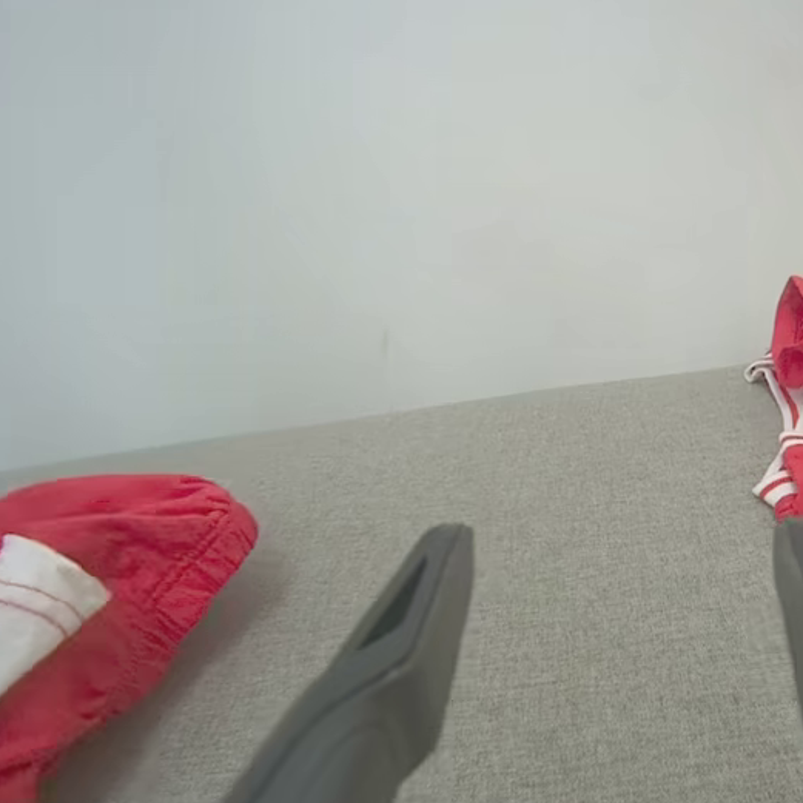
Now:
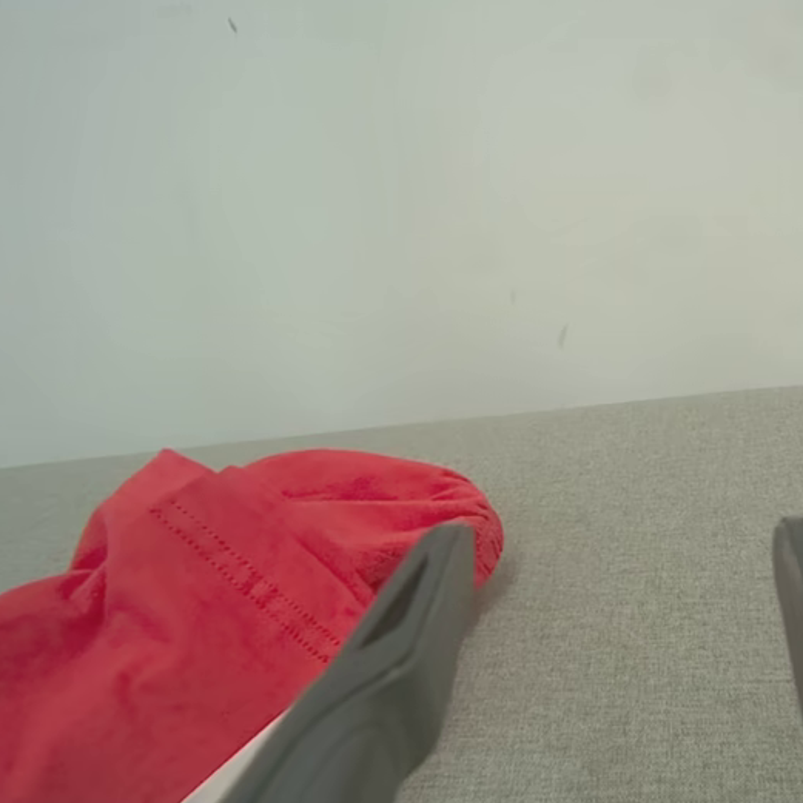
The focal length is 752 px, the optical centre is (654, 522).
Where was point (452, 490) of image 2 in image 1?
[199, 503]
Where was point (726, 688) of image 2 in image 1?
[490, 695]
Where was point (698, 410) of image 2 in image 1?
[507, 411]
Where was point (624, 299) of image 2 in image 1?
[442, 299]
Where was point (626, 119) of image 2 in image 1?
[426, 115]
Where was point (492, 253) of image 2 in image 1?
[296, 255]
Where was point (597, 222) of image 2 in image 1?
[405, 221]
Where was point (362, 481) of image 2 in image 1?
[102, 508]
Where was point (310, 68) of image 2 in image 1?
[76, 62]
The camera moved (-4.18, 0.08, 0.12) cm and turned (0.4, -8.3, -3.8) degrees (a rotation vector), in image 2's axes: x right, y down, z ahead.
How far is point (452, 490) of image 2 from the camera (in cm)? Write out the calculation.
In image 1: (199, 503)
Lens distortion: small
Without the rotation = (199, 503) rotated by (-0.4, 8.3, 3.8) degrees = (339, 485)
Shift in x = 339 - 452 = -113 px
Pixels from centre = 339 - 654 = -315 px
Depth = (focal length · move right - pixels from centre · move ahead) / shift = (752 · (-4.18) - (-315) · 0.12) / (-113) = (-3143.36 - (-37.8)) / (-113) = -3105.56 / (-113) = 27.5 cm
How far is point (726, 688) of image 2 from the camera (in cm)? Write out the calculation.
In image 1: (490, 695)
Lens distortion: small
Without the rotation = (490, 695) rotated by (-0.4, 8.3, 3.8) degrees = (590, 689)
Shift in x = 590 - 726 = -136 px
Pixels from centre = 590 - 654 = -64 px
Depth = (focal length · move right - pixels from centre · move ahead) / shift = (752 · (-4.18) - (-64) · 0.12) / (-136) = (-3143.36 - (-7.68)) / (-136) = -3135.68 / (-136) = 23.1 cm
